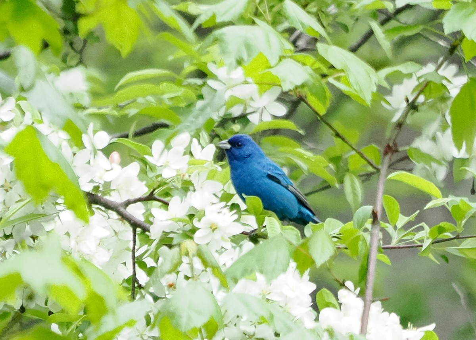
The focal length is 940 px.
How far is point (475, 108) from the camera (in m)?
0.973
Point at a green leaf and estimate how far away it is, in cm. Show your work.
Location: (46, 170)
Endpoints: (16, 135), (87, 220)
Span in pixels = sqrt((87 - 16)^2 + (220 - 135)^2) = 111 px
Actual span: about 8.2 cm
Depth = focal length * actual span / span in pixels = 940 * 8.2 / 111 = 69.4 cm
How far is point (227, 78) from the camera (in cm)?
105.8
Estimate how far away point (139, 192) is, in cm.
96.5
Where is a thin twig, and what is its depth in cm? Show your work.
Location: (379, 193)
Endpoints: (360, 333), (455, 40)
Span in pixels = sqrt((455 - 360)^2 + (333 - 40)^2) = 308 px
Actual span: about 31.9 cm
Depth = focal length * actual span / span in pixels = 940 * 31.9 / 308 = 97.4 cm
